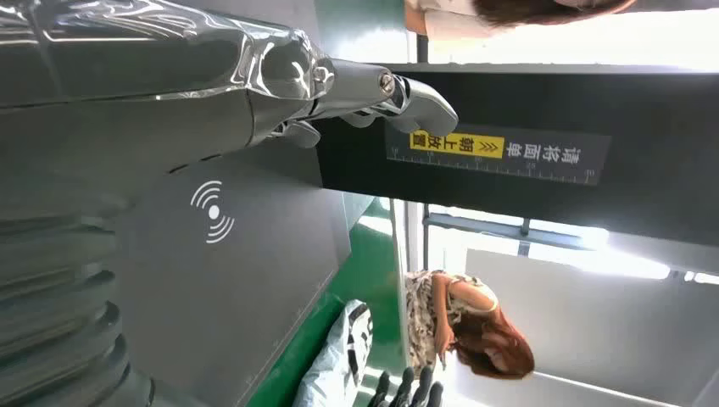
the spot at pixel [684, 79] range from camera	23 cm.
